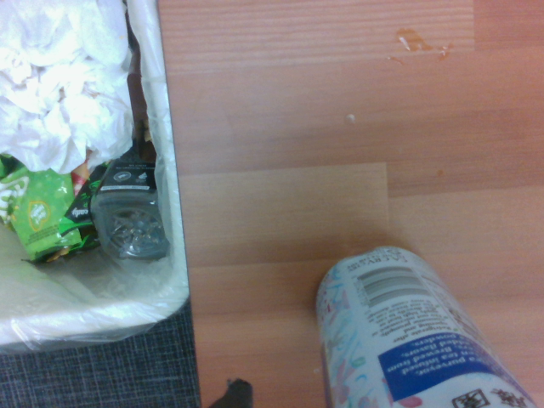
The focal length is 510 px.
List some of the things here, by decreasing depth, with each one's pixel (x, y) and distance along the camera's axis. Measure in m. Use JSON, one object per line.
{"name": "green snack wrapper", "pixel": [36, 215], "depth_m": 0.400}
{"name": "crumpled white tissue", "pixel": [65, 99], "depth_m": 0.394}
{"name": "clear plastic container", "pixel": [127, 219], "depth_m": 0.380}
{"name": "green snack wrapper", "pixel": [78, 215], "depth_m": 0.379}
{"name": "white plastic bin liner", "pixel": [91, 297], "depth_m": 0.338}

